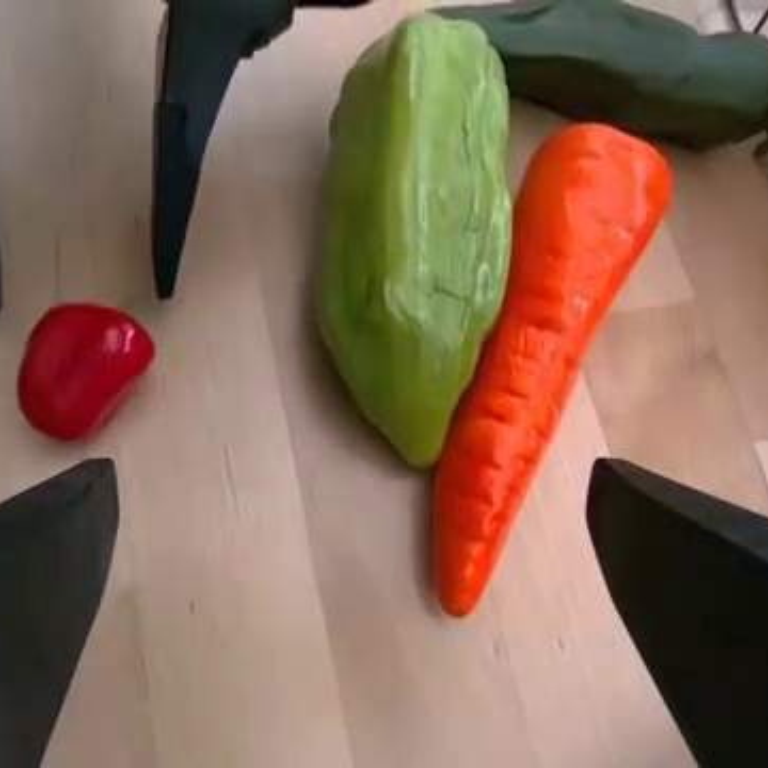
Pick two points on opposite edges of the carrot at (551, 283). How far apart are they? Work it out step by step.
Physical size ≈ 12.6 cm
Edges: (431, 539), (623, 132)
Size in the image = √((623 − 431)² + (539 − 132)²) = 450 px
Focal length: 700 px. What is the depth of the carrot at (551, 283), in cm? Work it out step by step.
Depth = focal length × physical size / size in the image = 700 × 12.6 / 450 = 19.6 cm
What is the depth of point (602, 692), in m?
0.185
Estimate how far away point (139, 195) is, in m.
0.214
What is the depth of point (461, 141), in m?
0.178
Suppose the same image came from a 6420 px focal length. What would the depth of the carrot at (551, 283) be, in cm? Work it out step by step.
Depth = focal length × physical size / size in the image = 6420 × 12.6 / 450 = 179.8 cm
